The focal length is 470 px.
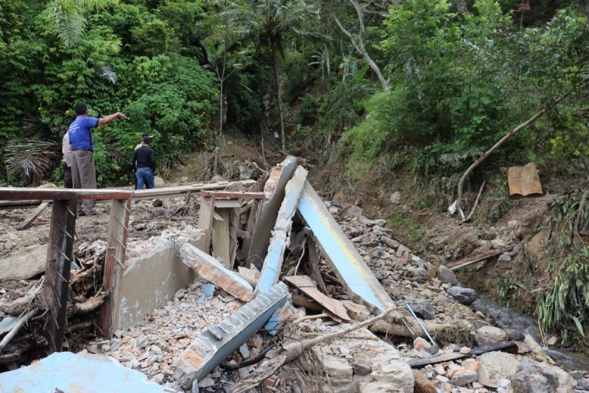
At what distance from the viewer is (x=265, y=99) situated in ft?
67.7

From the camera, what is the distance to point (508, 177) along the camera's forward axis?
9.90 meters

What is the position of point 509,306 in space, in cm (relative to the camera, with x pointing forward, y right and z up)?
(823, 376, -192)

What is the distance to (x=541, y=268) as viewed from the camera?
8.30 metres

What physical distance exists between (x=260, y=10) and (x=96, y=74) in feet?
21.1

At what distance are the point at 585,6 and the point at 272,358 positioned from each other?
26.9 ft

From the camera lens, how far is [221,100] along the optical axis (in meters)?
16.2

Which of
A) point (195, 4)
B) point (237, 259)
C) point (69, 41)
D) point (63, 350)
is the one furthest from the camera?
point (195, 4)

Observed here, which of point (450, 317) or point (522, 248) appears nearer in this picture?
point (450, 317)

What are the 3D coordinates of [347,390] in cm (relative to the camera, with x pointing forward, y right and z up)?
(408, 46, -168)

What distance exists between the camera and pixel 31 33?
12.2 metres

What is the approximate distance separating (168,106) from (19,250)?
1009 cm

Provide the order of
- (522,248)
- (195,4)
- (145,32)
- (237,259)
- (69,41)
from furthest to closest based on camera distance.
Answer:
1. (195,4)
2. (145,32)
3. (69,41)
4. (522,248)
5. (237,259)

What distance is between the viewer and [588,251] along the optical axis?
752cm

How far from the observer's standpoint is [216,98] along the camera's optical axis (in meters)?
16.1

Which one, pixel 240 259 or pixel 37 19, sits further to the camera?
pixel 37 19

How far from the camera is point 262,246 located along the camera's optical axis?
705 centimetres

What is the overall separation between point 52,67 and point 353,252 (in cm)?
986

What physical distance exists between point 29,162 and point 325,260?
8488 mm

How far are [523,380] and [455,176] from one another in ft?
21.5

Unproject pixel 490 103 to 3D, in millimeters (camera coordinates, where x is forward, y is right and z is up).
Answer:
(9867, 4097, 1948)

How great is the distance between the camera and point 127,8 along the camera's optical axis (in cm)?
1435

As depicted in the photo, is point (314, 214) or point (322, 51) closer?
point (314, 214)
